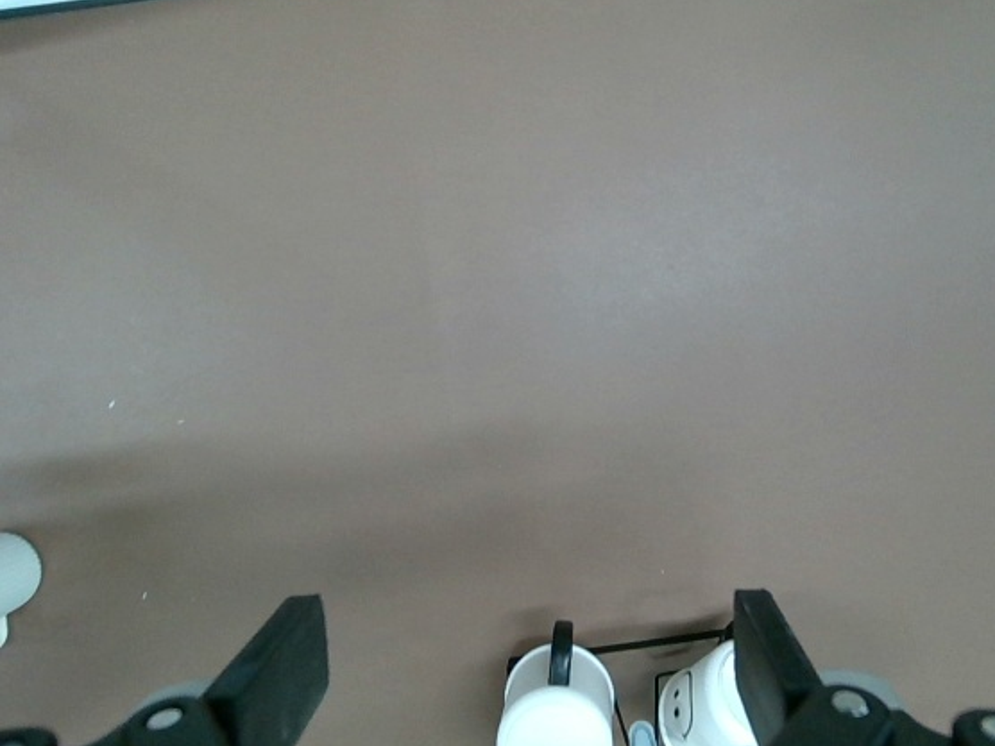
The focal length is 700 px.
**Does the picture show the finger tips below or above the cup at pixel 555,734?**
Above.

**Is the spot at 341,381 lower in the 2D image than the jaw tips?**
No.

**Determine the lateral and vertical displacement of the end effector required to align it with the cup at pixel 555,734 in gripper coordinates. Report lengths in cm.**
0.2 cm to the left; 24.9 cm down.

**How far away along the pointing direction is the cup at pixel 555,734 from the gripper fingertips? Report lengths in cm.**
29.9 cm.

